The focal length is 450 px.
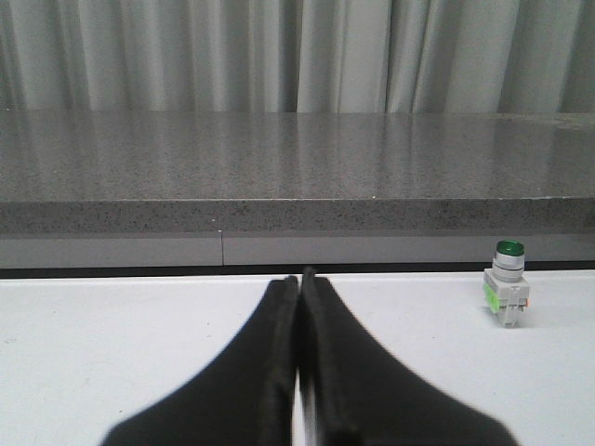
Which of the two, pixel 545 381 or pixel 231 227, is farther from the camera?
pixel 231 227

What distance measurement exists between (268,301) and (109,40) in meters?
1.118

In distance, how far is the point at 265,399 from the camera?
6.4cm

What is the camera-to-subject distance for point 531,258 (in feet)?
1.842

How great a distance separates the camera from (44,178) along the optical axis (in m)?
0.581

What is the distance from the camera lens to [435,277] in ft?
1.771

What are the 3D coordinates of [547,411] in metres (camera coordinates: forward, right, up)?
(0.347, 0.188, -0.158)

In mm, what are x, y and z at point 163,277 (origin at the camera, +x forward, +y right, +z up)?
(537, -159, -88)

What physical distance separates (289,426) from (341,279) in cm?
46.8

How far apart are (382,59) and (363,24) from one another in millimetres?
89

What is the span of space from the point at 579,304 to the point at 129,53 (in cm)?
101.9

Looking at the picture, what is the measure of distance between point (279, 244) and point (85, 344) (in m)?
0.223

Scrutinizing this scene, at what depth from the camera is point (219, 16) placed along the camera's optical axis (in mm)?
1027

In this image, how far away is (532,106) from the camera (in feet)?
3.909

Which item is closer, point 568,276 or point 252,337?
point 252,337

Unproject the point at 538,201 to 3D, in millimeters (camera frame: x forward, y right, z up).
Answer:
(516, 270, 1)

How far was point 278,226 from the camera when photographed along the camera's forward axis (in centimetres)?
51.7

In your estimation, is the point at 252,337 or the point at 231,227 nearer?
the point at 252,337

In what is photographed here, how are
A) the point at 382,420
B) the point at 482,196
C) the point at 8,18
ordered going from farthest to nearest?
the point at 8,18
the point at 482,196
the point at 382,420

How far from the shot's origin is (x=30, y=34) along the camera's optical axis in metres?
1.033

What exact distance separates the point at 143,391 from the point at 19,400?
3.65 inches

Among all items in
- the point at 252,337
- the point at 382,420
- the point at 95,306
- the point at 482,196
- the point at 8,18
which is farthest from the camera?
the point at 8,18

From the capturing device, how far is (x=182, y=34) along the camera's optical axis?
3.523 ft
